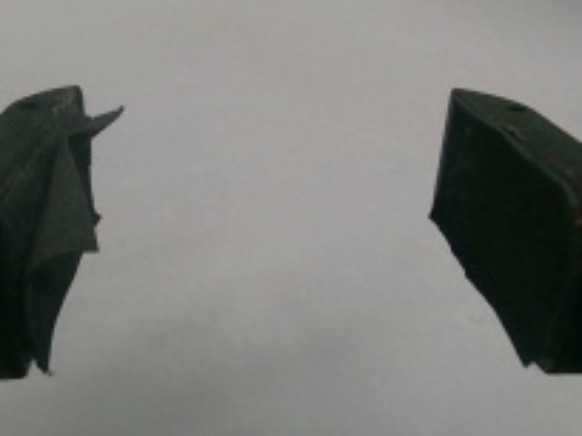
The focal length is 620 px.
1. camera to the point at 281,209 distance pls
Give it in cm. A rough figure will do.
18 cm
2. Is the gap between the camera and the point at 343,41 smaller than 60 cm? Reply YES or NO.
YES
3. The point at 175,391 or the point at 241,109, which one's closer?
the point at 175,391
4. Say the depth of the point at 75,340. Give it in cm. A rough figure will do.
14 cm
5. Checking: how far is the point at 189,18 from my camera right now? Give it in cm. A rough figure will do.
24 cm
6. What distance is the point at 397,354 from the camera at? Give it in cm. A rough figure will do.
16 cm
